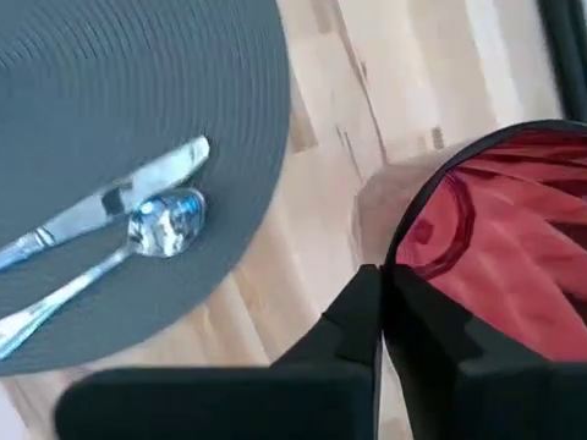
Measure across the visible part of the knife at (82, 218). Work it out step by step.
True size ≈ 2.0 cm
Edge pixels: (74, 204), (90, 232)
Size in pixels = √((90 − 74)² + (232 − 204)²) = 32 px
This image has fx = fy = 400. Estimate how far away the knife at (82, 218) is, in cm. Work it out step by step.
Distance from the camera = focal length × true size / size in pixels = 400 × 2.0 / 32 = 25.0 cm
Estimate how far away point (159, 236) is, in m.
0.24
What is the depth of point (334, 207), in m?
0.28
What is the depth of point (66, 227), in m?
0.25
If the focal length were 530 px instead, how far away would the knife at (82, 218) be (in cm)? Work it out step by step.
Distance from the camera = focal length × true size / size in pixels = 530 × 2.0 / 32 = 33.1 cm
